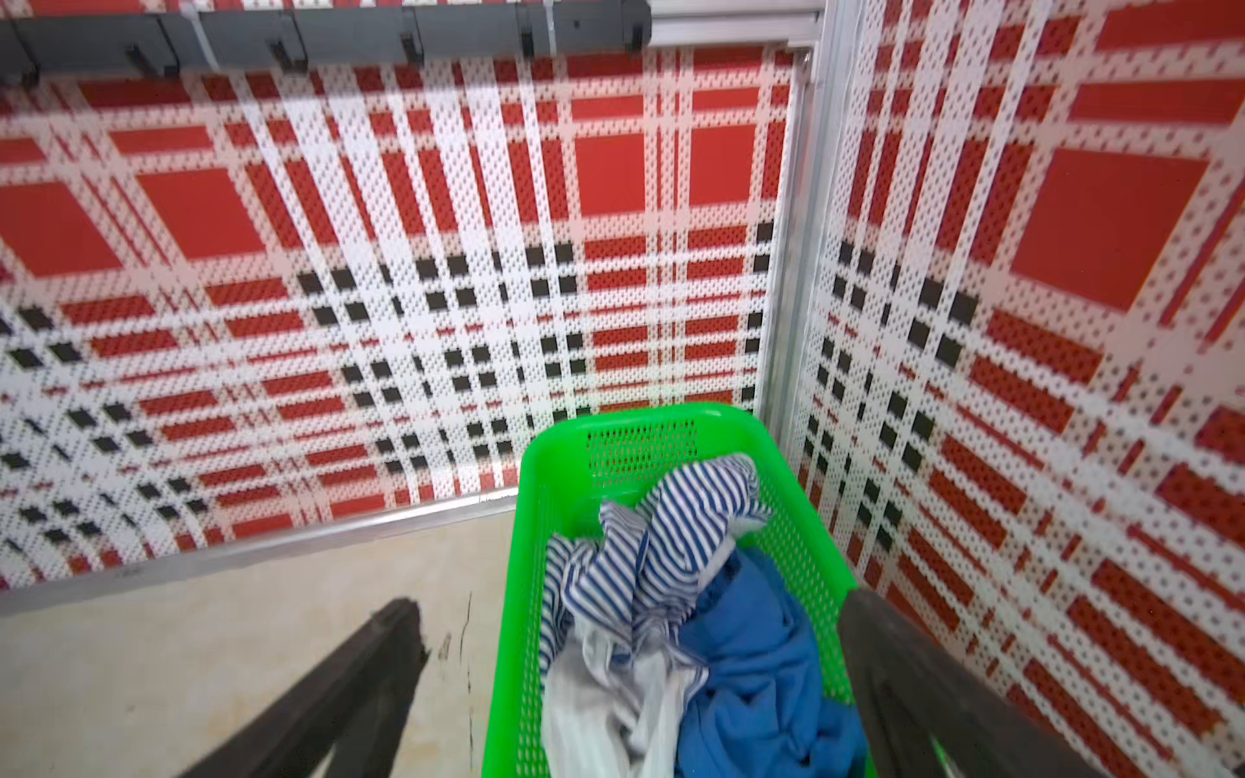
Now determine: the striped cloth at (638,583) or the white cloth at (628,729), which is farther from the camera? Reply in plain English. The striped cloth is further away.
